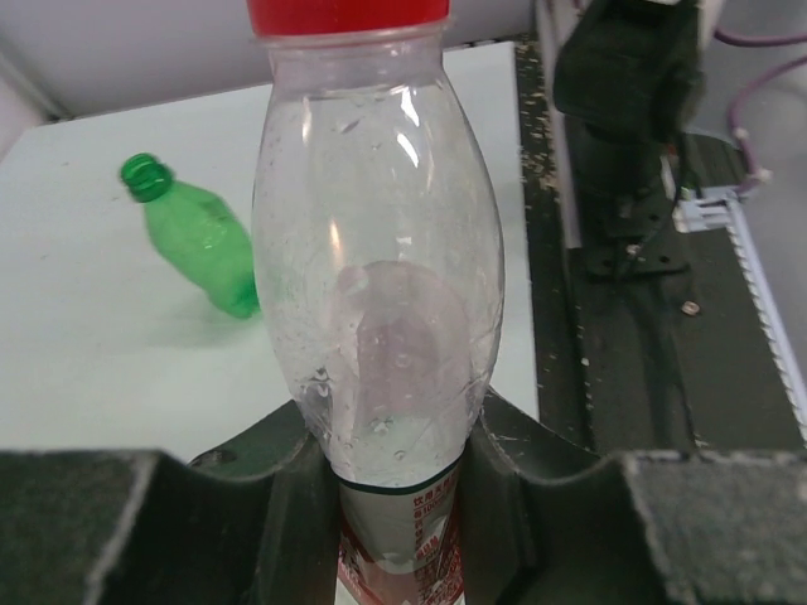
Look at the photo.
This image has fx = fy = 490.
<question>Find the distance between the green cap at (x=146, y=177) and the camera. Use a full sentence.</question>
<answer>From the lens, the green cap at (x=146, y=177) is about 12.5 in away.</answer>
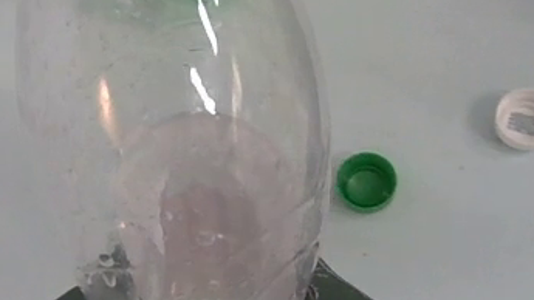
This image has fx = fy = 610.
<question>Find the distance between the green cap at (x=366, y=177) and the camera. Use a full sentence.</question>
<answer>From the lens, the green cap at (x=366, y=177) is about 12.4 in away.</answer>
